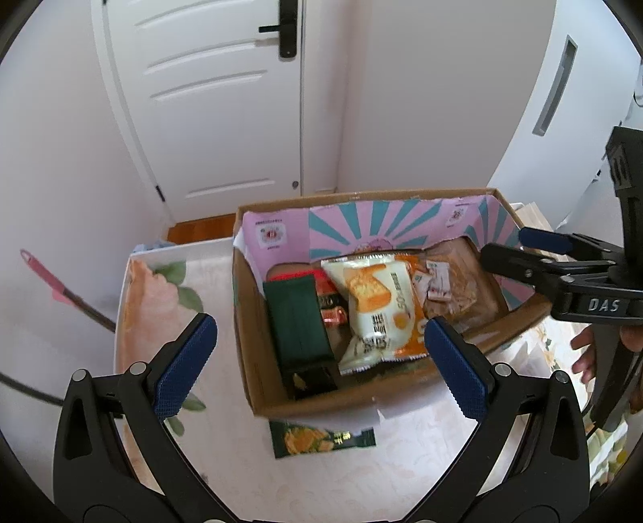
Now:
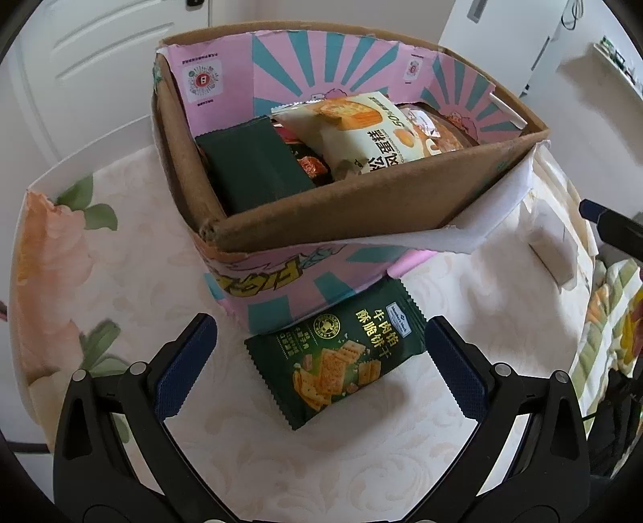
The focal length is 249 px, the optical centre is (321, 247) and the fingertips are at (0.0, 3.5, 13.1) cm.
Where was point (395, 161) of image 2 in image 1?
[383, 342]
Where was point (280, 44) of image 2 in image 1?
[332, 214]
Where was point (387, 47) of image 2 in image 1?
[430, 205]
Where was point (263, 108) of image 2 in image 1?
[317, 255]
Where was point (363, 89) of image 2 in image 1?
[405, 237]
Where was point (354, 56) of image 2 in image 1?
[398, 215]
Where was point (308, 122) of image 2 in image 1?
[342, 287]
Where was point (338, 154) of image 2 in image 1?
[352, 322]
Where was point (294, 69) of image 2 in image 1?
[343, 229]
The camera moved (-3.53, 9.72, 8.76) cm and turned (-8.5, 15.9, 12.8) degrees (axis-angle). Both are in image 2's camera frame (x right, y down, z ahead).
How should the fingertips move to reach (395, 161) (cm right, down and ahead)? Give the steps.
Same point in image 1: (383, 342)
Lens distortion: too large to triangulate
Depth by eye ≈ 14.1 cm
Right of the camera ≈ 4.5 cm
Down from the camera ≈ -5.3 cm
Offset = (right, down, depth) − fingertips = (4.5, -5.3, 14.1) − (0.0, 3.5, 13.1) = (4.5, -8.8, 1.0) cm
Between the fingers? no
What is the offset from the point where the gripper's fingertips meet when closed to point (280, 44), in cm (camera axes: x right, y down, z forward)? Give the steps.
Same point in image 1: (332, 214)
Lens distortion: too large to triangulate
Depth by eye ≈ 14.6 cm
Right of the camera ≈ -3.2 cm
Down from the camera ≈ -16.1 cm
Offset = (right, down, depth) − fingertips = (-3.2, -16.1, 14.6) − (0.0, 3.5, 13.1) = (-3.2, -19.6, 1.5) cm
Between the fingers? no
